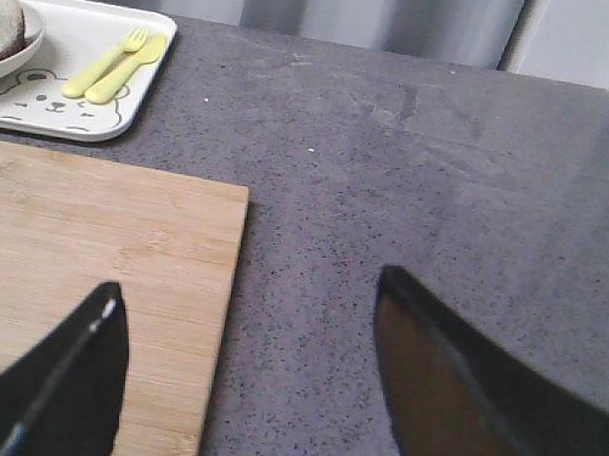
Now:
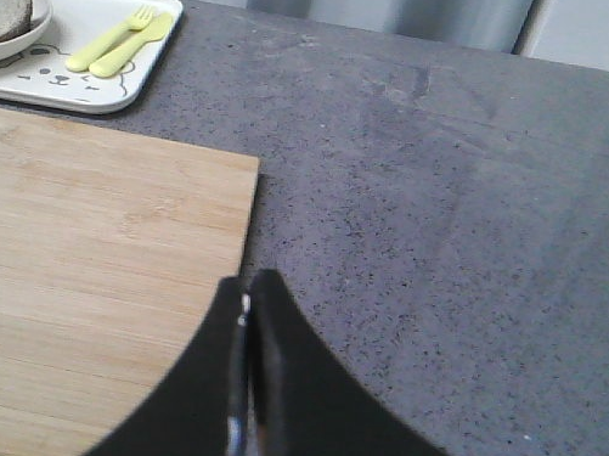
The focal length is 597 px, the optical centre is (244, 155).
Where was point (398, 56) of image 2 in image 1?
[387, 74]
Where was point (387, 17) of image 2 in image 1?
[376, 34]
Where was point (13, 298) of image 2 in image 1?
[13, 338]
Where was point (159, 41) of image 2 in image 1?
[154, 64]
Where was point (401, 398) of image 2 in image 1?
[380, 430]
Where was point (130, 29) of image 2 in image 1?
[125, 51]
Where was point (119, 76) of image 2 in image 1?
[114, 101]
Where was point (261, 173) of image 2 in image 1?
[252, 201]
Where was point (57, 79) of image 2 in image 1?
[54, 106]
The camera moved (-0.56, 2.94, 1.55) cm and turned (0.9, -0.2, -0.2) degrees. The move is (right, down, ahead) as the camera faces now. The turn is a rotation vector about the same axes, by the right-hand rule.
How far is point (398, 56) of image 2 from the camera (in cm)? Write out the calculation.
Same point in image 1: (387, 74)
Lens distortion: small
Without the rotation = (387, 74) rotated by (-0.9, 0.2, 0.2) degrees = (389, 84)
Disparity in y = 84 - 56 = 28 px
Pixels from centre = 84 - 155 = -71 px
Depth = (focal length * move down - pixels from centre * move ahead) / disparity = (597 * 2.94 - (-71) * 1.55) / 28 = (1755.18 - (-110.05)) / 28 = 1865.23 / 28 = 66.6 cm
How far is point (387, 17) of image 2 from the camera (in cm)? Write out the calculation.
Same point in image 1: (376, 34)
Lens distortion: small
Without the rotation = (376, 34) rotated by (-0.9, 0.2, 0.2) degrees = (378, 44)
Disparity in y = 44 - 17 = 27 px
Pixels from centre = 44 - 155 = -111 px
Depth = (focal length * move down - pixels from centre * move ahead) / disparity = (597 * 2.94 - (-111) * 1.55) / 27 = (1755.18 - (-172.05)) / 27 = 1927.23 / 27 = 71.4 cm
